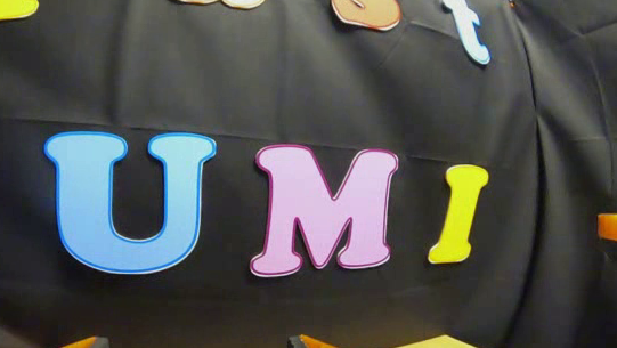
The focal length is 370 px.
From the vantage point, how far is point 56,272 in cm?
59.8

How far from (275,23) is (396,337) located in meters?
0.98

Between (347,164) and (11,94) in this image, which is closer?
(11,94)

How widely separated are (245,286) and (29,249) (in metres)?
0.47

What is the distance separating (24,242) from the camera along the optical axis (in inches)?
22.38

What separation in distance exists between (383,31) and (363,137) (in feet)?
1.08

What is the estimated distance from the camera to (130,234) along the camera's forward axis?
0.66 metres

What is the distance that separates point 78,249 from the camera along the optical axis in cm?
61.2

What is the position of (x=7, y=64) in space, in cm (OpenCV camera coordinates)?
(-58.9, -26.5, 53.2)

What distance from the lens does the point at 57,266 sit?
59.9cm

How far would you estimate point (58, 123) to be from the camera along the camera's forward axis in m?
0.59

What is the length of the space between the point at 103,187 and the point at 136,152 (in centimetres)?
10.3

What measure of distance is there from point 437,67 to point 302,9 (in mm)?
423

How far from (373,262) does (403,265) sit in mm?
106

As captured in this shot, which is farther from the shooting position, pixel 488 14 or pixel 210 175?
pixel 488 14

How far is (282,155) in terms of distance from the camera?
30.41 inches

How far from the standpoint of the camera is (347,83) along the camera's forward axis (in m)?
0.83

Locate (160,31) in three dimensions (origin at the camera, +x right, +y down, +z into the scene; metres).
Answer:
(-0.287, -0.337, 0.661)

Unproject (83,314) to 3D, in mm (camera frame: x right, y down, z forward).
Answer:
(-457, 347, 625)

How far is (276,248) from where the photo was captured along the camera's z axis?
778 mm

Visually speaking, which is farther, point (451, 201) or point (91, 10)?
point (451, 201)
